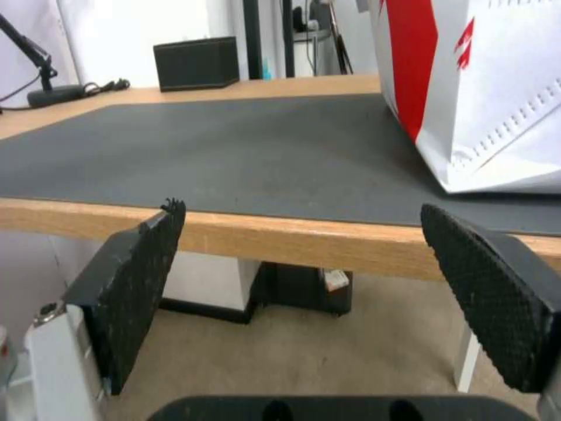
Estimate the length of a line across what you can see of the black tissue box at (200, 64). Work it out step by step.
Actual size ≈ 22.8 cm
Edge pixels: (157, 69), (237, 60)
Size in pixels = √((237 − 157)² + (69 − 60)²) = 81 px
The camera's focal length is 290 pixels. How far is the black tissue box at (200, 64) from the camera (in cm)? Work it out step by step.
Distance from the camera = focal length × actual size ÷ size in pixels = 290 × 22.8 ÷ 81 = 81.6 cm
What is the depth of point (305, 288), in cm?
126.8
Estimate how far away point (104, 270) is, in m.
0.082
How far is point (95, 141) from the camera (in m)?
0.472
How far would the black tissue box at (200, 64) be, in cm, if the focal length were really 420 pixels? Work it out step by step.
Distance from the camera = focal length × actual size ÷ size in pixels = 420 × 22.8 ÷ 81 = 118.2 cm
